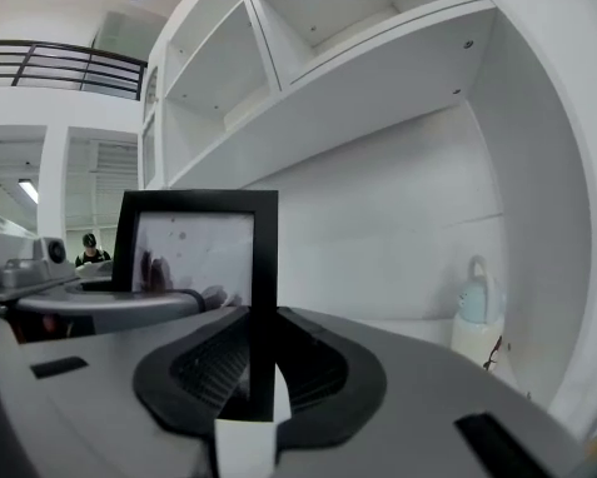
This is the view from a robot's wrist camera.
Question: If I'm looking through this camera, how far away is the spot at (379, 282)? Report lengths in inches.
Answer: 17.1 inches

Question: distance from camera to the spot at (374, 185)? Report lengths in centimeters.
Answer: 40.7 centimeters

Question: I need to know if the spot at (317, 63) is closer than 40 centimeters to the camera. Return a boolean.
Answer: true

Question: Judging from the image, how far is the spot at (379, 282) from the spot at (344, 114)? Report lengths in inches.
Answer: 14.1 inches

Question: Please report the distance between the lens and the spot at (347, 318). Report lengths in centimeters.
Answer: 48.3 centimeters

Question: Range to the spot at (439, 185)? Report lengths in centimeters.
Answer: 33.7 centimeters

